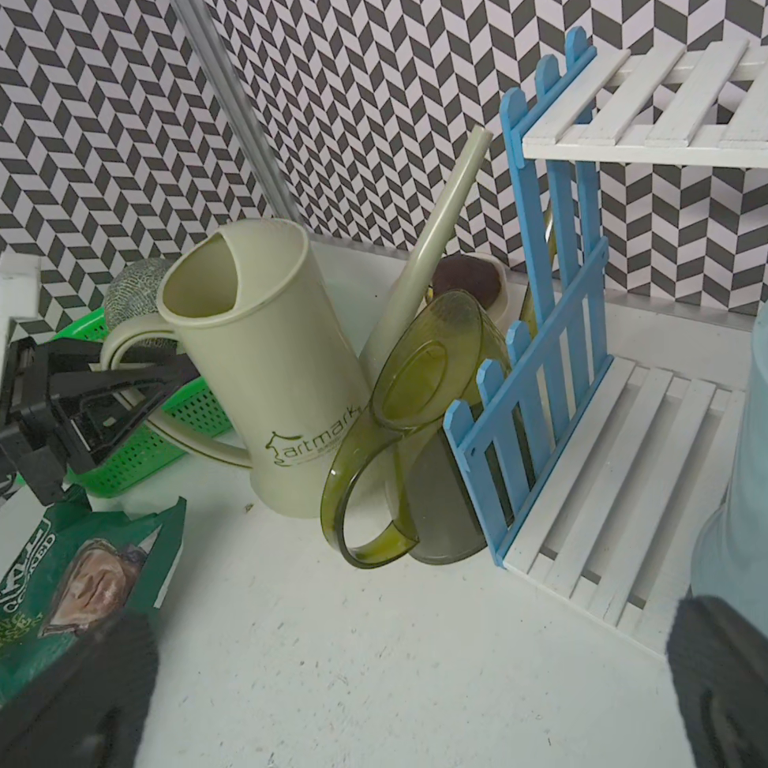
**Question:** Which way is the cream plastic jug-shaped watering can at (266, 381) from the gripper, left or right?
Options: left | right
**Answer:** left

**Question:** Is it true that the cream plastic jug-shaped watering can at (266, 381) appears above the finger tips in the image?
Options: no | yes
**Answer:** yes

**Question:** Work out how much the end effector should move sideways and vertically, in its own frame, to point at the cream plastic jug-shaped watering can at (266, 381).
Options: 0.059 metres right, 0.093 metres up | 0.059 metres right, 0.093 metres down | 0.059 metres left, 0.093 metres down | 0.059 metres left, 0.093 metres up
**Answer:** 0.059 metres left, 0.093 metres down

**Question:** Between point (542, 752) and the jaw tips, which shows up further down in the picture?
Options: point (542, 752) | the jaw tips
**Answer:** point (542, 752)

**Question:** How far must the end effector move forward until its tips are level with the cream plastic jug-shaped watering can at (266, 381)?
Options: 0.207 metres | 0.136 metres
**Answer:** 0.207 metres

